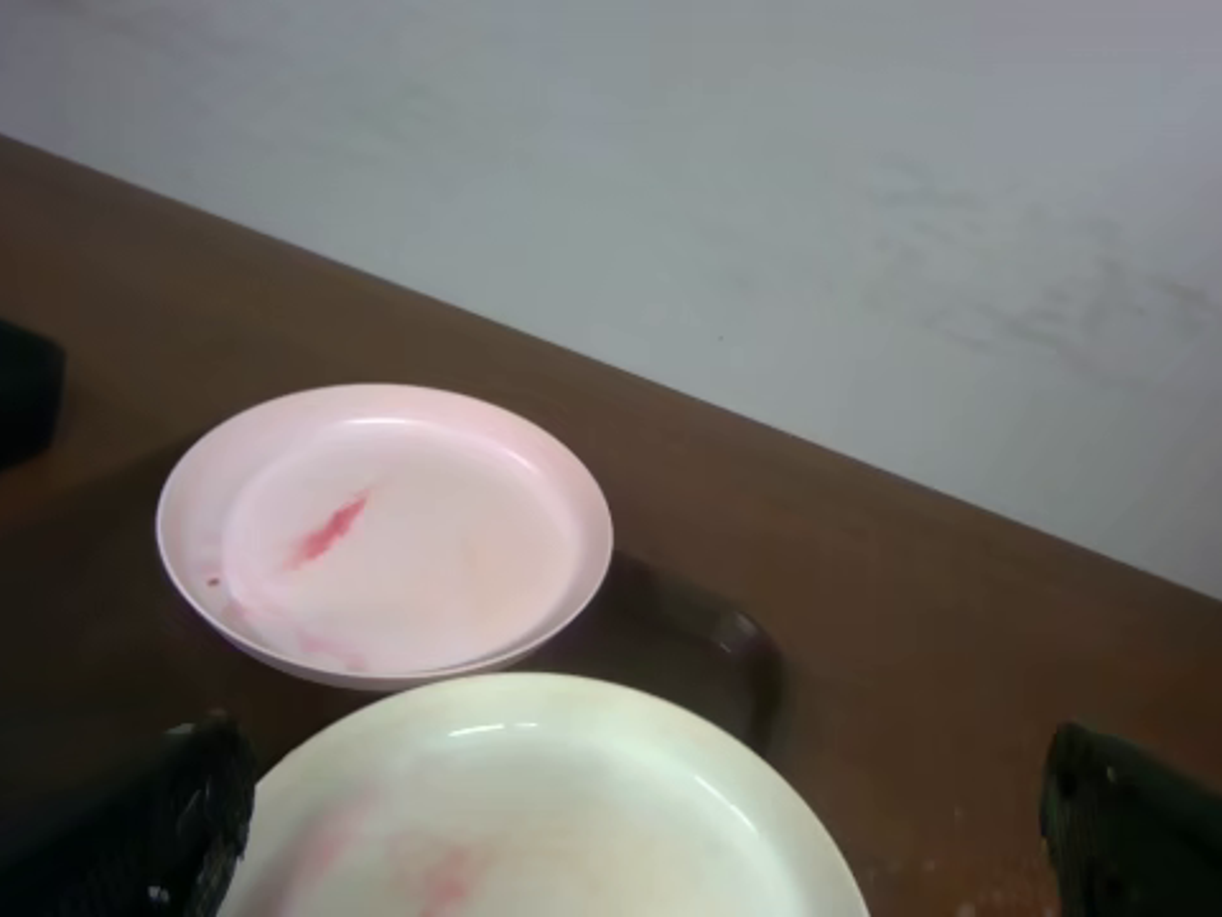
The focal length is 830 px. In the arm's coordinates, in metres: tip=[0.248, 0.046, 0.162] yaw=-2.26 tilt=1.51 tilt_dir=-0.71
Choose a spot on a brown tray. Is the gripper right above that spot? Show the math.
Brown tray: at (24, 658)
Going straight down, the gripper lands: below the image
Offset right in the image ≈ -0.166 m
Offset up in the image ≈ 0.138 m
Image right, in the arm's axes = (cos(yaw), sin(yaw)) = (cos(-2.26), sin(-2.26)) = (-0.636, -0.772)
Image up, in the arm's axes = (-sin(yaw), cos(yaw)) = (0.772, -0.636)
Move = offset right × image right + offset up × image up = -0.166 × (-0.636, -0.772) + 0.138 × (0.772, -0.636) = (0.212, 0.040) m
Target = tip + move = (0.248, 0.046) + (0.212, 0.040) = (0.460, 0.086) m
Distance to move = √(0.212² + 0.040²) = 0.216 m
Lined up (within 0.02 m)? 0.216 ≥ 0.02, so no
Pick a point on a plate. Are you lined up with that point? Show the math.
Plate: at (523, 793)
Going straight down, the gripper lands: below the image
Offset right in the image ≈ 0.004 m
Offset up in the image ≈ 0.121 m
Image right, in the arm's axes = (cos(yaw), sin(yaw)) = (cos(-2.26), sin(-2.26)) = (-0.636, -0.772)
Image up, in the arm's axes = (-sin(yaw), cos(yaw)) = (0.772, -0.636)
Move = offset right × image right + offset up × image up = 0.004 × (-0.636, -0.772) + 0.121 × (0.772, -0.636) = (0.091, -0.080) m
Target = tip + move = (0.248, 0.046) + (0.091, -0.080) = (0.339, -0.034) m
Distance to move = √(0.091² + (-0.080)²) = 0.121 m
Lined up (within 0.02 m)? 0.121 ≥ 0.02, so no
